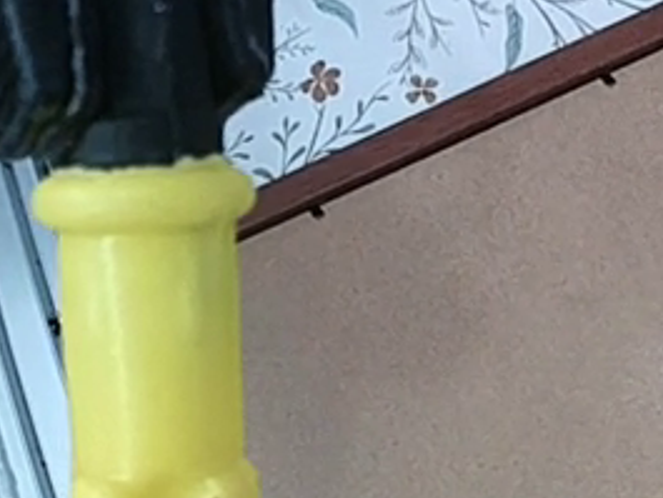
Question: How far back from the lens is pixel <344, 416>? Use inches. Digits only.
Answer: 12.8

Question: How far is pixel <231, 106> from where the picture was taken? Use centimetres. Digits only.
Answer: 7.2

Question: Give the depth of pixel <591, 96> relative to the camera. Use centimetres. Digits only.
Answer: 33.5

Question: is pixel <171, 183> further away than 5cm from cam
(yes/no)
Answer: yes

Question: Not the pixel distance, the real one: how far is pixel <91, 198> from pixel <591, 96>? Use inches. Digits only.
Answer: 11.9

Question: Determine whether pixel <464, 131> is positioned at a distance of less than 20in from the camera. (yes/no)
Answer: yes

